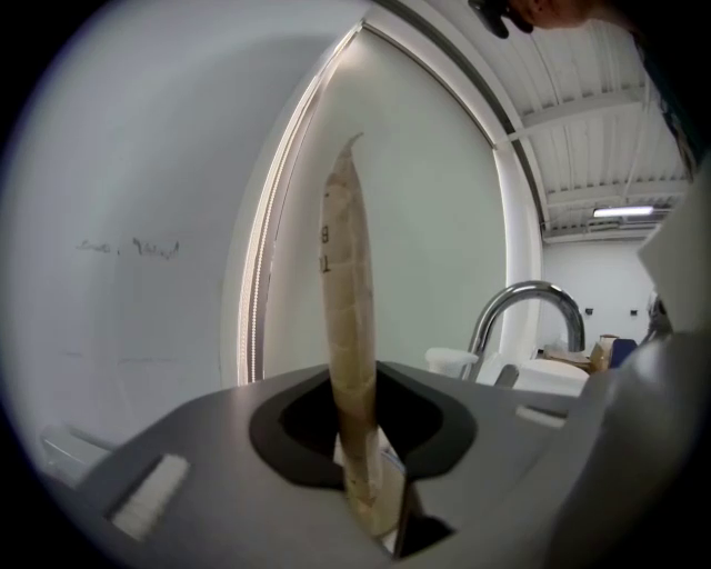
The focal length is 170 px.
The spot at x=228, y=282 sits 20.4 centimeters from the camera.
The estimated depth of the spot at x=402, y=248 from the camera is 39.9 centimeters.
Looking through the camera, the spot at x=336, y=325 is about 7.7 centimeters away.
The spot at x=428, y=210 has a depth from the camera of 45.5 centimeters.
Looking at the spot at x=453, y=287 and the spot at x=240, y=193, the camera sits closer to the spot at x=240, y=193.
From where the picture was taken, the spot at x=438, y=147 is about 51.5 centimeters away.
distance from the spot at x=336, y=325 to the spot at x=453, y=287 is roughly 54.4 centimeters
